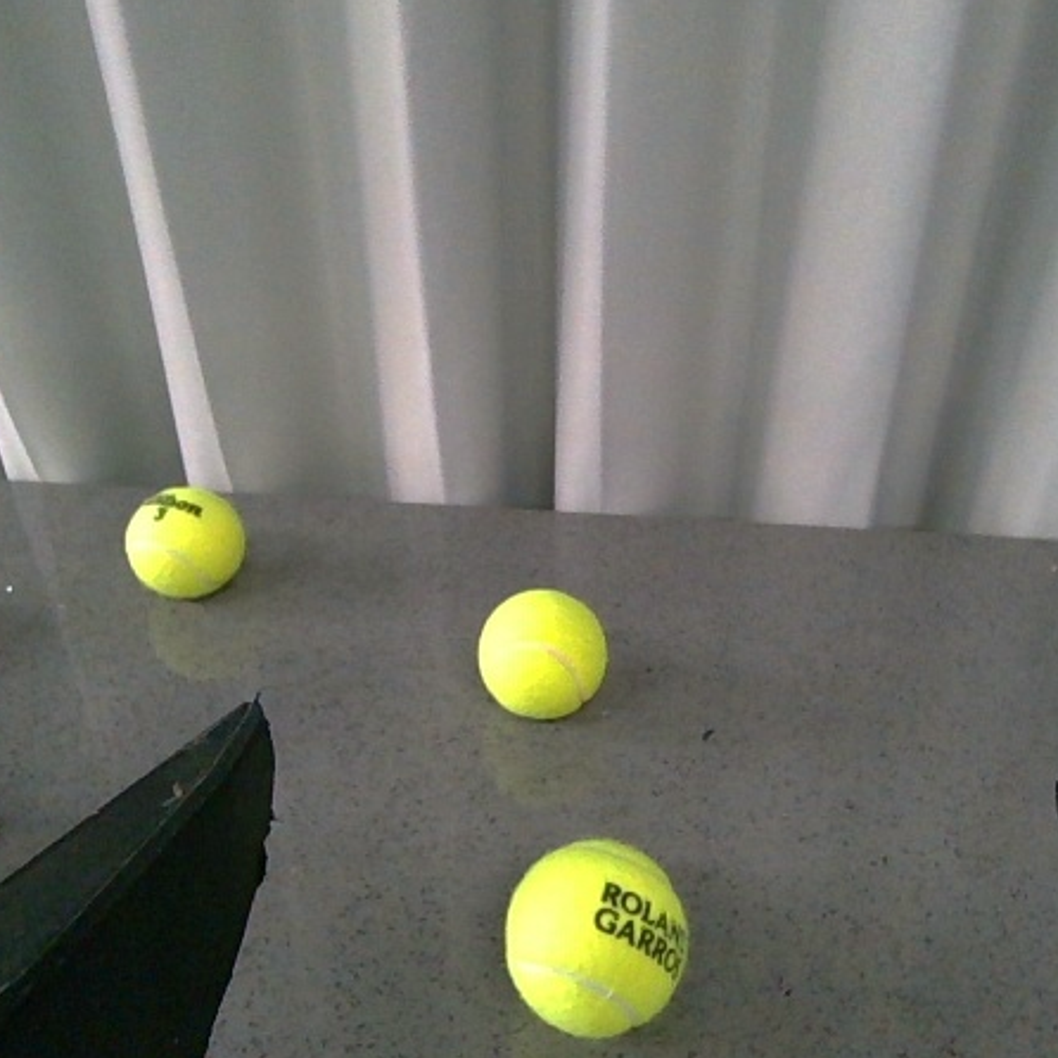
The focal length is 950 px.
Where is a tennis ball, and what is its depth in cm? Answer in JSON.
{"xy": [598, 933], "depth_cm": 32.3}
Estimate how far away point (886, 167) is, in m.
0.56
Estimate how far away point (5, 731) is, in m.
0.49
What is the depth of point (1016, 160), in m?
0.59
